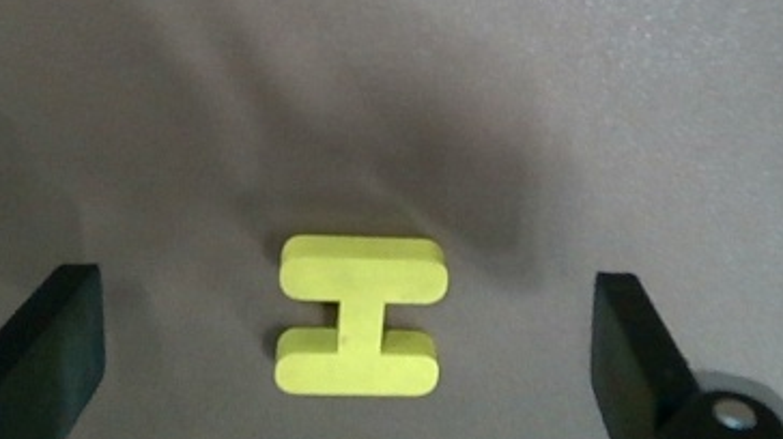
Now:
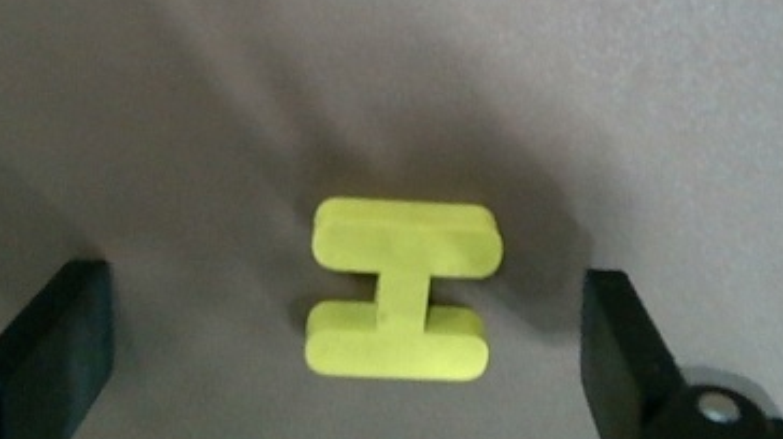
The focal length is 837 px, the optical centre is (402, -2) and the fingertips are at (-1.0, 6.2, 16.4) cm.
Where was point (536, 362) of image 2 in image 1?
[484, 376]
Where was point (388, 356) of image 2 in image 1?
[348, 376]
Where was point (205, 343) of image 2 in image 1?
[186, 342]
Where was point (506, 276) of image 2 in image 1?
[452, 299]
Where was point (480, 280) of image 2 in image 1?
[430, 305]
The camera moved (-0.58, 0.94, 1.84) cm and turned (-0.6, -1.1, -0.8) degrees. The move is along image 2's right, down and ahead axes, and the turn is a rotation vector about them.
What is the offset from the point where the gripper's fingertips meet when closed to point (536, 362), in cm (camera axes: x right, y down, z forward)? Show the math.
Same point in image 1: (484, 376)
Lens distortion: small
With the camera's turn undone = (484, 376) rotated by (0.6, 1.1, 0.8) degrees = (495, 367)
Shift in x = 495 - 536 = -41 px
Pixels from centre = 495 - 402 = 93 px
Depth = (focal length · move right - pixels from centre · move ahead) / shift = (837 · (-0.58) - 93 · 1.84) / (-41) = (-485.46 - 171.12) / (-41) = -656.58 / (-41) = 16.0 cm
Right of the camera = (x - centre x) · depth / focal length = (536 - 402) · 16.0 / 837 = 2.6 cm
Down from the camera = (y - centre y) · depth / focal length = (362 - (-2)) · 16.0 / 837 = 7.0 cm
Offset = (right, down, depth) - fingertips = (2.6, 7.0, 16.0) - (-1.0, 6.2, 16.4) = (3.6, 0.8, -0.4) cm
Would the fingertips close on that exact spot? maybe
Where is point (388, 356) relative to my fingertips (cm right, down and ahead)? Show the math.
Same point in image 1: (348, 376)
Lens distortion: small
With the camera's turn undone = (348, 376) rotated by (0.6, 1.1, 0.8) degrees = (359, 364)
Shift in x = 359 - 388 = -29 px
Pixels from centre = 359 - 402 = -43 px
Depth = (focal length · move right - pixels from centre · move ahead) / shift = (837 · (-0.58) - (-43) · 1.84) / (-29) = (-485.46 - (-79.12)) / (-29) = -406.34 / (-29) = 14.0 cm
Right of the camera = (x - centre x) · depth / focal length = (388 - 402) · 14.0 / 837 = -0.2 cm
Down from the camera = (y - centre y) · depth / focal length = (356 - (-2)) · 14.0 / 837 = 6.0 cm
Offset = (right, down, depth) - fingertips = (-0.2, 6.0, 14.0) - (-1.0, 6.2, 16.4) = (0.8, -0.2, -2.4) cm
Would the fingertips close on that exact spot? yes
